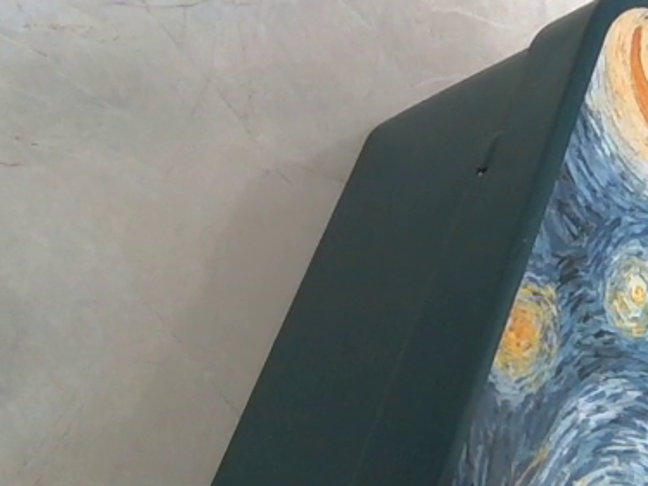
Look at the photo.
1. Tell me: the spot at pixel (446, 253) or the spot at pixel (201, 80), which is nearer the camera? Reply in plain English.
Depth-wise, of the spot at pixel (446, 253) and the spot at pixel (201, 80), the nearer is the spot at pixel (446, 253).
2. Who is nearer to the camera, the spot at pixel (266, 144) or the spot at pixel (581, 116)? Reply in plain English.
Checking the spot at pixel (266, 144) against the spot at pixel (581, 116), the one with less depth is the spot at pixel (581, 116).
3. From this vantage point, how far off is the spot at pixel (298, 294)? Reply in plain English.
Measured from the camera, the spot at pixel (298, 294) is 15.4 cm away.
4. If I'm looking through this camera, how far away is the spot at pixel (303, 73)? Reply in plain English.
The z-distance from the camera to the spot at pixel (303, 73) is 16.6 cm.
